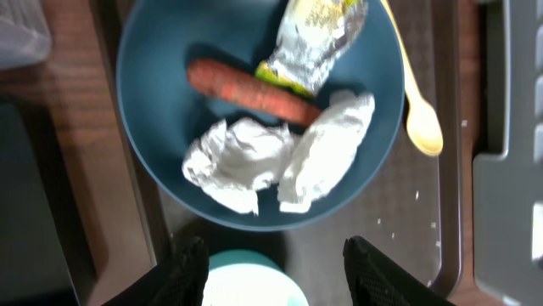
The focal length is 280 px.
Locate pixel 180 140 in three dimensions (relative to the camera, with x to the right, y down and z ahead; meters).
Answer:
(-0.074, -0.010, 0.218)

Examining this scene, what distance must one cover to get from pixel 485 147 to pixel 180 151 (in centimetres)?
30.9

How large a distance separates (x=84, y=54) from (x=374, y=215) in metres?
0.290

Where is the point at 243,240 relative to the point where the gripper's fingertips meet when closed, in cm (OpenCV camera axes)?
(-2.7, 4.7, 15.8)

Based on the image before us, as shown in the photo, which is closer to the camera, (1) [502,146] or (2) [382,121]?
(2) [382,121]

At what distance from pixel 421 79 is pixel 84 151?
0.999ft

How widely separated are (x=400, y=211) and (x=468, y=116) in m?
0.120

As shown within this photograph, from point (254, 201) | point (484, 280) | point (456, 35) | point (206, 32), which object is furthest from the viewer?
point (484, 280)

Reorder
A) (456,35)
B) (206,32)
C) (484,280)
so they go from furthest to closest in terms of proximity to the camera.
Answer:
(484,280)
(456,35)
(206,32)

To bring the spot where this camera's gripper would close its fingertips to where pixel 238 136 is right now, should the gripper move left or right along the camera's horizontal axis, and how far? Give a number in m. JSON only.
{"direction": "left", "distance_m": 0.026}

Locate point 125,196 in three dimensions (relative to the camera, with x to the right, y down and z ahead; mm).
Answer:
(-123, 36, 230)

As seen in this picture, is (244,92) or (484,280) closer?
(244,92)

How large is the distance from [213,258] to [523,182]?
11.23 inches

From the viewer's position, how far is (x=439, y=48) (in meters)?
0.260

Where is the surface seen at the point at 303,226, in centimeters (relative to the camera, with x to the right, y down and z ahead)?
(2.8, 7.0, 26.3)

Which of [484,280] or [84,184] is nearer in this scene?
[84,184]

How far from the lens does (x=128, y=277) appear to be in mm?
240

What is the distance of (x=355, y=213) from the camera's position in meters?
0.272

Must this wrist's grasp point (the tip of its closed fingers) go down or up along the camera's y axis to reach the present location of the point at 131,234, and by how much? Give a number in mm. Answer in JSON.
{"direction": "down", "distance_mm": 35}

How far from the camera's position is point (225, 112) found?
0.753 ft

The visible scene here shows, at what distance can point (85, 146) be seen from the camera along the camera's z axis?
0.218m

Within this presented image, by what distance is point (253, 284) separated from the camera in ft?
0.696

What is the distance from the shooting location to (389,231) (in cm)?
28.2

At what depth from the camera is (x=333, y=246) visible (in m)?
0.272

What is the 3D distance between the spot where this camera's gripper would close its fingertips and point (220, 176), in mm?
103

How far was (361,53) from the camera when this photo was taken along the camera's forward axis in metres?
0.224

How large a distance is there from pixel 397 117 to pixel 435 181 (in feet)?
0.381
